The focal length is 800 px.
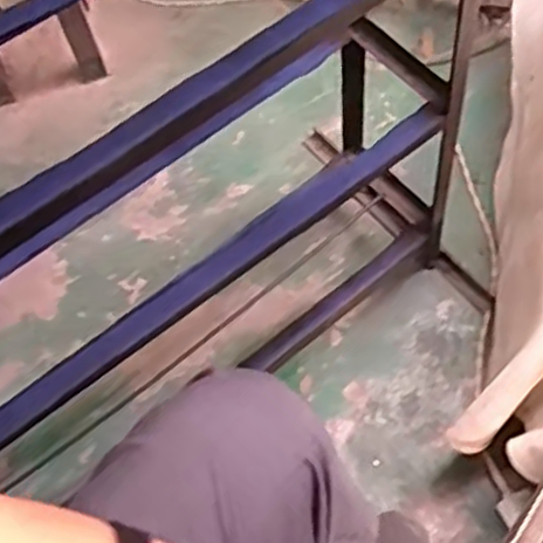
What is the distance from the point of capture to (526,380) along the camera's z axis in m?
0.95

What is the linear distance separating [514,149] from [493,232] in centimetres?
14.5

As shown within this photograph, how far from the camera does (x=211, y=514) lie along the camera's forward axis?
440 mm

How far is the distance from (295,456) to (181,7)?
126.6cm

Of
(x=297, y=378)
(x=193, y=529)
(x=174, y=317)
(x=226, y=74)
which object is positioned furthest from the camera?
(x=297, y=378)

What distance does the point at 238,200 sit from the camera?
1.39 meters

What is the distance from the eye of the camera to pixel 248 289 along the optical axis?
125.4 centimetres

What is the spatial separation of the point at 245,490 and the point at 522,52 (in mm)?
1053

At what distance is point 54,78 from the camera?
1550 millimetres

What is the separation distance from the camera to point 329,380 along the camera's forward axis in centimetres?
124.3

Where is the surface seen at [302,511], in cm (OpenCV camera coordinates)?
(1.8, 13.4, 46.4)

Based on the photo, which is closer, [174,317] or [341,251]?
[174,317]

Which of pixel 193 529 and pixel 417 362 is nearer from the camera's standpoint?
pixel 193 529

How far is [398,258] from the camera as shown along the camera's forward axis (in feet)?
3.94

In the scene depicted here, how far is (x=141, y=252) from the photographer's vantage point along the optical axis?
4.462ft

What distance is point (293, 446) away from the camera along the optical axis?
18.26 inches

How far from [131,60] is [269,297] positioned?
0.58 m

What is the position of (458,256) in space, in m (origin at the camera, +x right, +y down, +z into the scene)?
(0.306, -0.025, 1.294)

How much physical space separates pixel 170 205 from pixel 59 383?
60.6 centimetres

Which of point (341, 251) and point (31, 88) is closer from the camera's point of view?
point (341, 251)

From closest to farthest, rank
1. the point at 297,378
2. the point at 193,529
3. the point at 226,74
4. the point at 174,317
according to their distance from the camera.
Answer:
1. the point at 193,529
2. the point at 226,74
3. the point at 174,317
4. the point at 297,378

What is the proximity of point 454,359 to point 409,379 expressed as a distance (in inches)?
3.05

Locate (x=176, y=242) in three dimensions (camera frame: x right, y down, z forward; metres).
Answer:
(-0.162, -0.051, 1.378)
